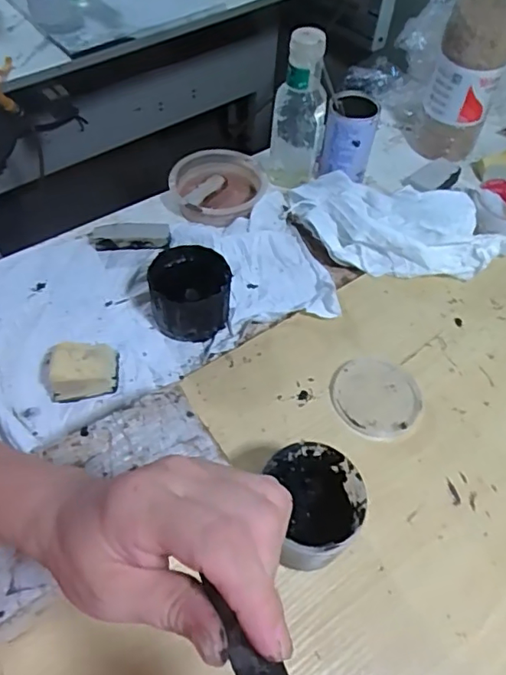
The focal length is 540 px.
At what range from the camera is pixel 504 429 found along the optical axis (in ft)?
1.787

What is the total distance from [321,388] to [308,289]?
13.9cm

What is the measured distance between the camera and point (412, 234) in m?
0.629

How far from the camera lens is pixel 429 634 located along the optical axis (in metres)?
0.448

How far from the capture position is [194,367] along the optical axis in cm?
58.3

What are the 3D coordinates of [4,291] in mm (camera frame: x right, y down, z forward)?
(-290, -54, 615)

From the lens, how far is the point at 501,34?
651mm

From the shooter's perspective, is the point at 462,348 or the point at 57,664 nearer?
the point at 57,664

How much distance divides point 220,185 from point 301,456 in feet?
1.358

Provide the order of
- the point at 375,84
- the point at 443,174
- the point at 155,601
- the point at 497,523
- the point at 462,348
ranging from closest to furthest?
the point at 155,601 → the point at 497,523 → the point at 462,348 → the point at 443,174 → the point at 375,84

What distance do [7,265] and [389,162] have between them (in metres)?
0.570

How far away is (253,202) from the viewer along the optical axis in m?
0.685

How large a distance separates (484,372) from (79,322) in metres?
0.436

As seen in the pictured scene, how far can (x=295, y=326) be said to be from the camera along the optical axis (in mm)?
601

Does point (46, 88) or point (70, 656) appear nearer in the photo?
point (70, 656)

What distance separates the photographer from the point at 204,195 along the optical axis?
720 millimetres

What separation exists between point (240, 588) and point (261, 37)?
5.450 feet

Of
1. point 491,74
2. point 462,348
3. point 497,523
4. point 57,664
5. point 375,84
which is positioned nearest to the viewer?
point 57,664

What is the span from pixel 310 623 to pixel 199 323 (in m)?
0.288

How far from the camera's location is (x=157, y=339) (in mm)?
598

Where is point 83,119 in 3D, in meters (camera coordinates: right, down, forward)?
(-0.456, -0.589, 1.399)

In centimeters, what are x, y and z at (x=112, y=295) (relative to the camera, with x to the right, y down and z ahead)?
(-16.5, -5.0, 62.5)
